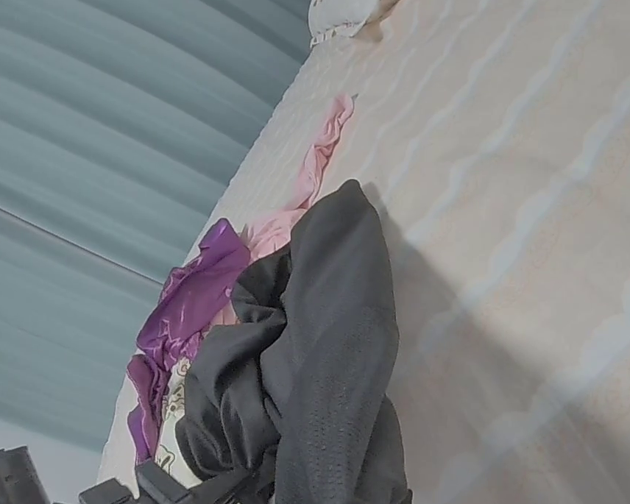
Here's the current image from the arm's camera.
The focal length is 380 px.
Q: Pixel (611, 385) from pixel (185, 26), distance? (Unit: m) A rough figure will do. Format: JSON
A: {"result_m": 1.7}
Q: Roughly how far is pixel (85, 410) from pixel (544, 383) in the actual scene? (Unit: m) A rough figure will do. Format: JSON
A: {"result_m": 2.8}
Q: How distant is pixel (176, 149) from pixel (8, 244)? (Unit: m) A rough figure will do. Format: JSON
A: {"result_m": 1.0}
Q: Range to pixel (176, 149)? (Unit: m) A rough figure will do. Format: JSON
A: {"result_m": 1.6}
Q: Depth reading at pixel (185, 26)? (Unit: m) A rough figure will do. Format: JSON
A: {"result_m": 1.3}
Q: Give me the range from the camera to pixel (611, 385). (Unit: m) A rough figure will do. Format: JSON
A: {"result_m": 0.1}
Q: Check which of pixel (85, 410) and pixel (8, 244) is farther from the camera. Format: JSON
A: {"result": "pixel (85, 410)"}
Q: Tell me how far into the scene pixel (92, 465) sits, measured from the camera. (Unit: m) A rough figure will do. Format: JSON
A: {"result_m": 2.2}
